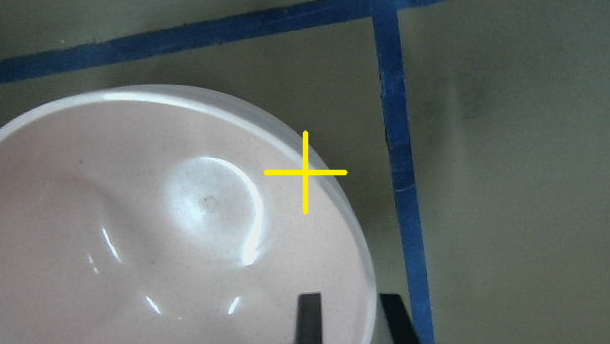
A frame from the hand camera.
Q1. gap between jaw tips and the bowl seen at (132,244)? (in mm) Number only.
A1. 108

